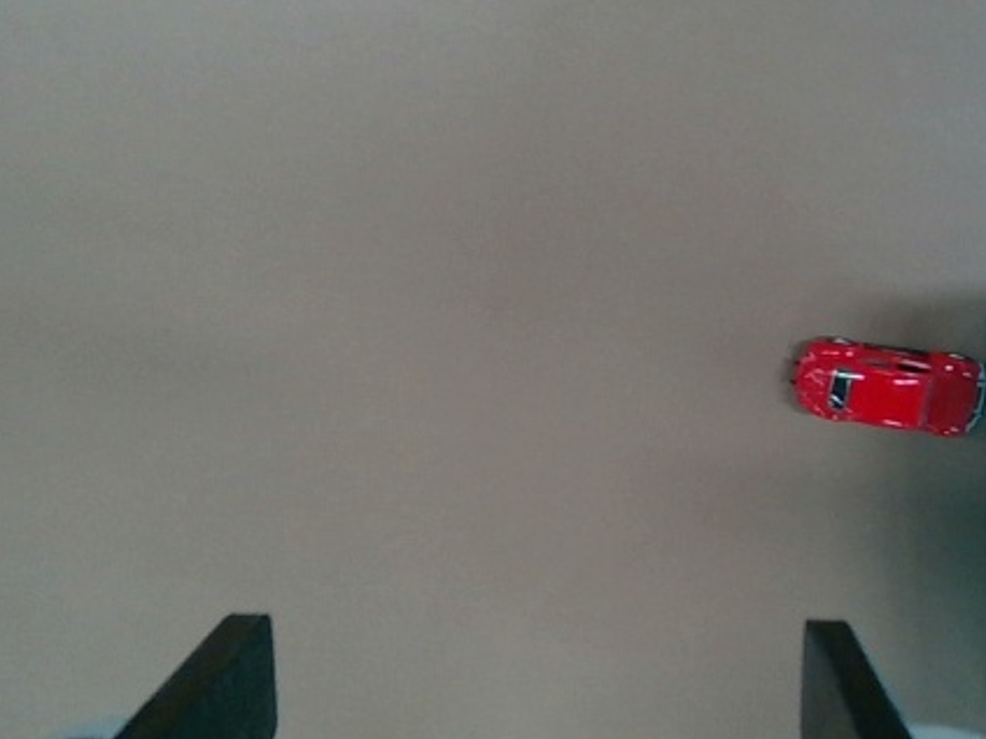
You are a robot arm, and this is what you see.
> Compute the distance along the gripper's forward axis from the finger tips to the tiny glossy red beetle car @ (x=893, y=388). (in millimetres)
About 339mm.
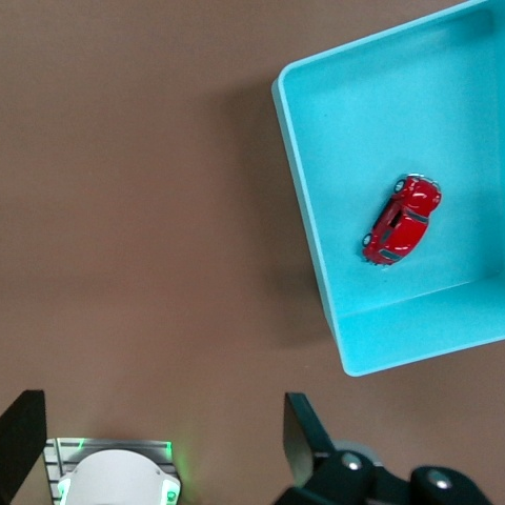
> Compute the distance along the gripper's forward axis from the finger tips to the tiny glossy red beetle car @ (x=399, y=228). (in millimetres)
About 283mm.
